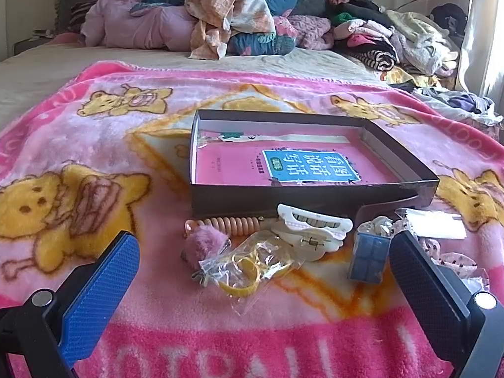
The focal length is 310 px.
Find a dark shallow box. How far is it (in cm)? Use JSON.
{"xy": [228, 136], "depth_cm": 48.1}
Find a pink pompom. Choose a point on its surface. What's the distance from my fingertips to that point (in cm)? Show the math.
Where the fingertips would meet: pixel (261, 230), depth ≈ 13.1 cm
Pink pompom: pixel (206, 242), depth ≈ 23.0 cm
Ahead = object depth − fingertip depth = 23.0 − 13.1 = 9.9 cm
Right of the fingertips ≈ -4.3 cm
Down from the fingertips ≈ 3.6 cm
Total distance = √(ahead² + right² + down²) = √(9.9² + (-4.3)² + 3.6²) = 11.4 cm
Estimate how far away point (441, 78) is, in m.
1.74
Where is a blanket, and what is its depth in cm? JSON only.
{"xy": [226, 7], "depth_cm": 122.8}
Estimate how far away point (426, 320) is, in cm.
7.2
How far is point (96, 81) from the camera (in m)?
0.68
